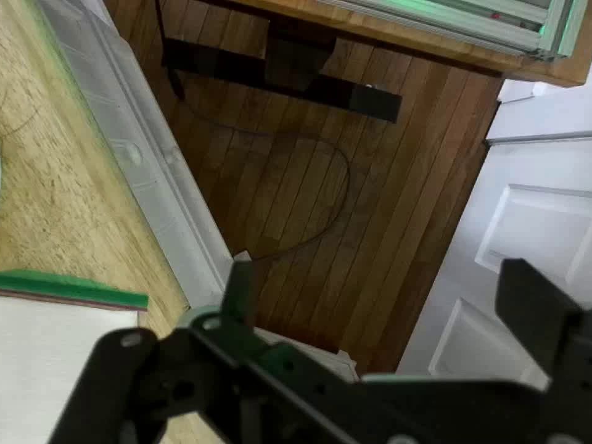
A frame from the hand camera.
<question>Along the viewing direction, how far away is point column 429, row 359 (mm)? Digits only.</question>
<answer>1228</answer>
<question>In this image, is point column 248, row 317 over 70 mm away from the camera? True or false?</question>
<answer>true</answer>
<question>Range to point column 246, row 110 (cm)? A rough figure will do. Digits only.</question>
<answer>126</answer>
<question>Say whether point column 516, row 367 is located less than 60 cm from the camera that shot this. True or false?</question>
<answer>false</answer>
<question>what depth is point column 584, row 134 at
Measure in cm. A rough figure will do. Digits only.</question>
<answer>94</answer>
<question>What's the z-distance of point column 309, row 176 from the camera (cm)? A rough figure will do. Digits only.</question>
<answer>130</answer>
